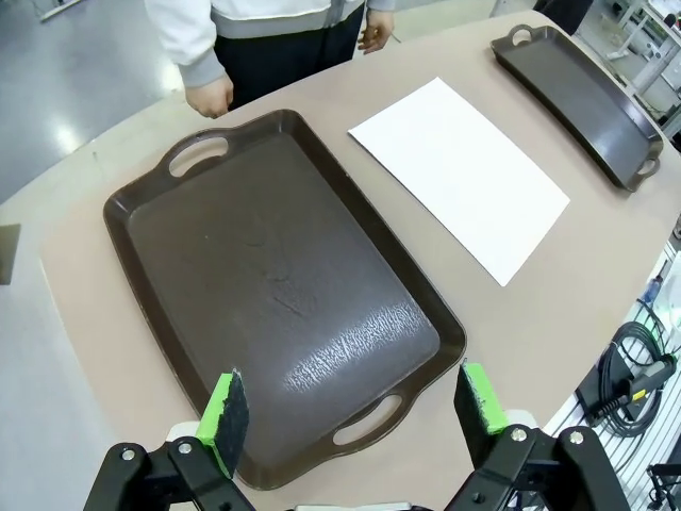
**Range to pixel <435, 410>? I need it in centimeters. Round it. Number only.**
41

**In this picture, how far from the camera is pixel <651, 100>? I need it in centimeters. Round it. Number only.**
235

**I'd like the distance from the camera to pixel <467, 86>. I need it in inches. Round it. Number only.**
23

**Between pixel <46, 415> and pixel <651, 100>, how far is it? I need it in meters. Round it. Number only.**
4.55

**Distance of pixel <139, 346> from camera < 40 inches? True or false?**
true

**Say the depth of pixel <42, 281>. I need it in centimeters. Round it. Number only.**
126

